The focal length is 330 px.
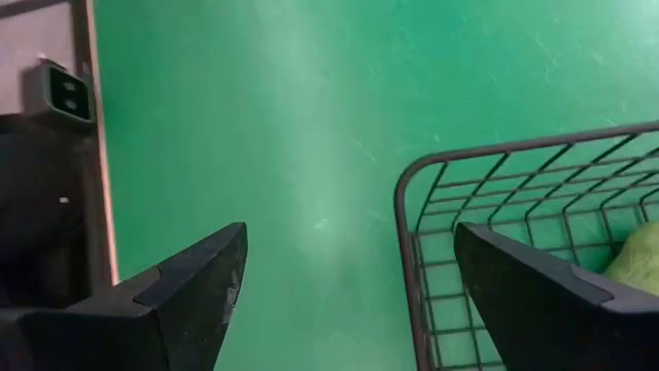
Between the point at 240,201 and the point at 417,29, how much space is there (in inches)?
8.76

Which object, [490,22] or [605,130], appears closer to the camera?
[605,130]

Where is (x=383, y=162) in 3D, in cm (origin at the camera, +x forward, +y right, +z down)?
(28.4, 4.7, -2.1)

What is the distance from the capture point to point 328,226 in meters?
0.279

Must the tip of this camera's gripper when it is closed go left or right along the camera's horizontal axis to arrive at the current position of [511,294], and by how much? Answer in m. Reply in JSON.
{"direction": "right", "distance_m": 0.034}

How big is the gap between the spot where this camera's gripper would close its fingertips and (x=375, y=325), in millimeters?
178

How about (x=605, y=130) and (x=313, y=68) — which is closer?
(x=605, y=130)

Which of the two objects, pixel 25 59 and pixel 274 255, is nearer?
pixel 274 255

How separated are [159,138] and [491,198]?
29.9cm

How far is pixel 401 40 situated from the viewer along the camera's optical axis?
0.995 ft

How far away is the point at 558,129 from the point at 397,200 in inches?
8.18

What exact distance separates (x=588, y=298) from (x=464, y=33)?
0.967ft

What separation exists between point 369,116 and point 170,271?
0.246 metres

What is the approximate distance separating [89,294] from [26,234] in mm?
88

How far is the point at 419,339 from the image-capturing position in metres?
0.138

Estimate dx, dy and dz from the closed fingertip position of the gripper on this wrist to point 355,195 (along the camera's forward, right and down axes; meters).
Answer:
(0.172, 0.013, -0.011)

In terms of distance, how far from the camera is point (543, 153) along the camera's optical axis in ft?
0.895

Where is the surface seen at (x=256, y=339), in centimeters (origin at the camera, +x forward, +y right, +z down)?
(26.9, -5.7, 12.3)

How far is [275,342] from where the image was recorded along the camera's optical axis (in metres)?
0.267

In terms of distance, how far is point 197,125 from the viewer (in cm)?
31.0

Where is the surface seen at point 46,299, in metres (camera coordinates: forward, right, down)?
(0.294, -0.250, 0.100)

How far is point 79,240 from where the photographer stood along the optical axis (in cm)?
30.1

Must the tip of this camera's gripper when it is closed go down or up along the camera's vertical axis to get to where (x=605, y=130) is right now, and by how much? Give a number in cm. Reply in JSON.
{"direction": "up", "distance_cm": 4.3}

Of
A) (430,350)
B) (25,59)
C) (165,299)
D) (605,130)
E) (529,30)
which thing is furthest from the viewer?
(25,59)

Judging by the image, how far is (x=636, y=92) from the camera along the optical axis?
10.74 inches

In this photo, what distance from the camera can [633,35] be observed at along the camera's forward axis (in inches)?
11.08

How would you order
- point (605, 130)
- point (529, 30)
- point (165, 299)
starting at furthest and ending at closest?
point (529, 30), point (605, 130), point (165, 299)
